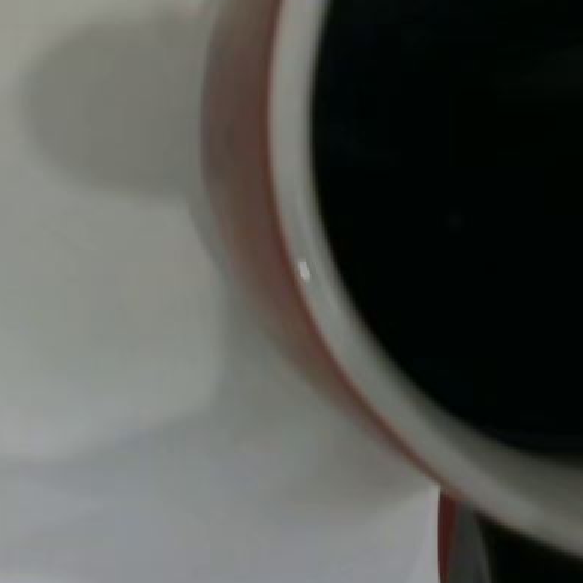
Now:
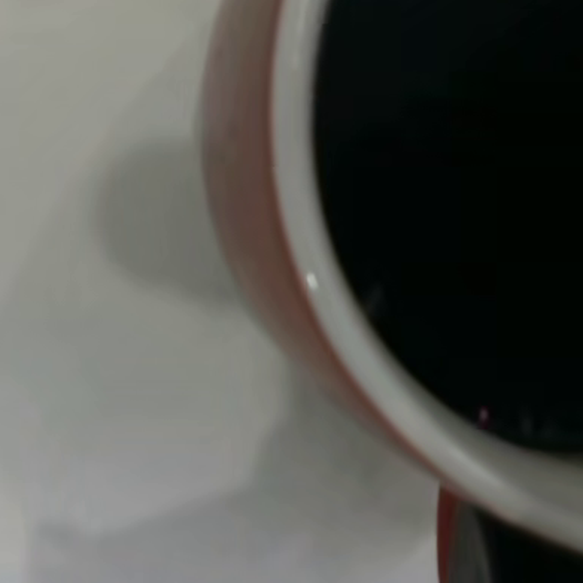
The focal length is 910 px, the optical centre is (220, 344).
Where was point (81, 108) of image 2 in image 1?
out of view
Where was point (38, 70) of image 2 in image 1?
out of view
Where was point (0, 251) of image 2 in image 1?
out of view
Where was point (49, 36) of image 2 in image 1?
out of view
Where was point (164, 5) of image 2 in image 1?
out of view
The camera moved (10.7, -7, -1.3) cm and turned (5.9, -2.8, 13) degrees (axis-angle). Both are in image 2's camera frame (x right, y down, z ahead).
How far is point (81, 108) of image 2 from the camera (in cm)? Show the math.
In image 1: out of view, so can't triangulate
Estimated depth ≈ 17.6 cm
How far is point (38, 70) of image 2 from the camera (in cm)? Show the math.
In image 1: out of view, so can't triangulate
Estimated depth ≈ 17.6 cm
